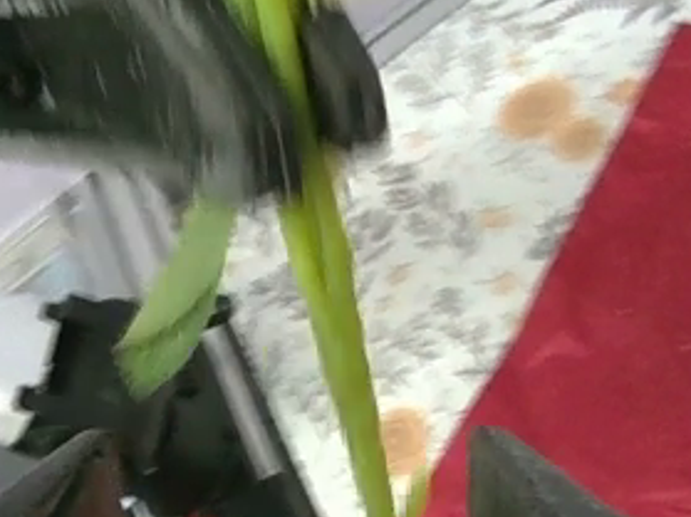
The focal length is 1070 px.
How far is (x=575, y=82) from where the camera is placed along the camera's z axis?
0.647 meters

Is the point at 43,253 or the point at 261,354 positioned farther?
the point at 43,253

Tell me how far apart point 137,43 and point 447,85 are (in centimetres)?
57.6

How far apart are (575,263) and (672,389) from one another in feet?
0.282

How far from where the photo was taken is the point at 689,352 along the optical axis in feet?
1.665

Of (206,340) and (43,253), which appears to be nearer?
(206,340)

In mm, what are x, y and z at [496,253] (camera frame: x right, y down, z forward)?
(84, -2, 608)

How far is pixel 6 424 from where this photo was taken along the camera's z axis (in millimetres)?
494

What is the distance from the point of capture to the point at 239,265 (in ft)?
2.304

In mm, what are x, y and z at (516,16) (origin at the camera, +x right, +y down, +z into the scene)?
(108, -155, 702)

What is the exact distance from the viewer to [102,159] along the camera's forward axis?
0.158 m

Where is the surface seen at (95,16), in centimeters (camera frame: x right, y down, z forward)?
(-3.4, -3.3, 14.7)

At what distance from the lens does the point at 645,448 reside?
1.628 feet

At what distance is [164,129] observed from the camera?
0.139m

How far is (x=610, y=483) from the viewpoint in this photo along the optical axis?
0.498 m

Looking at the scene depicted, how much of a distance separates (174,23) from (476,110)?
561 millimetres

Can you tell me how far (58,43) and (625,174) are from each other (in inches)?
17.33

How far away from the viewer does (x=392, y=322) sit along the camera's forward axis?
24.27 inches

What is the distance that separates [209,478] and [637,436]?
230mm

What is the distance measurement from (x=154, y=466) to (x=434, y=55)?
13.20 inches
